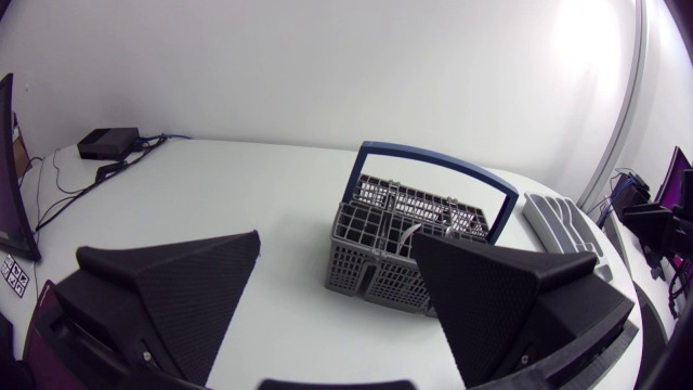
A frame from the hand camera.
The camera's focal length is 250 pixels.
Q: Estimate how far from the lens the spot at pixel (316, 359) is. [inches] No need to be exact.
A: Somewhere near 10 in.
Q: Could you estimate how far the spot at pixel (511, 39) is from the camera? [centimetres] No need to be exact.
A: 51 cm or so.
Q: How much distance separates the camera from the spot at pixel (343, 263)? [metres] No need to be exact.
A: Maybe 0.29 m.
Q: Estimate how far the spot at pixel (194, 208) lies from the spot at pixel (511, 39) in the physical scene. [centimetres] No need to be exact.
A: ~94 cm
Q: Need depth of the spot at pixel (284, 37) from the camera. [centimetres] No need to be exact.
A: It's about 52 cm away.
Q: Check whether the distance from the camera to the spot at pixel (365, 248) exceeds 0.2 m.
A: Yes.
